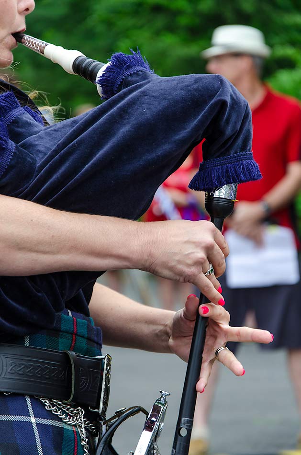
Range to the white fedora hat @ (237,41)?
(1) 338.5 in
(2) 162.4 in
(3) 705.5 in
2
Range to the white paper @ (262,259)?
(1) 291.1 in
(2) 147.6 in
2
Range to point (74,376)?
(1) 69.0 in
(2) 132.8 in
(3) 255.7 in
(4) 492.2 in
1
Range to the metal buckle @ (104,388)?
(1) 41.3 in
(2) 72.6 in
2
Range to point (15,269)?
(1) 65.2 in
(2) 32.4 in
1
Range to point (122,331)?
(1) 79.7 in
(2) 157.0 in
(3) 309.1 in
1
